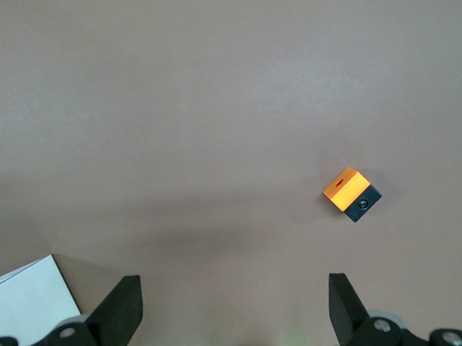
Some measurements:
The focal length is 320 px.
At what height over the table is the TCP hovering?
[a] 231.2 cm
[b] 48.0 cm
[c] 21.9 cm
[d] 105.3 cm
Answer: b
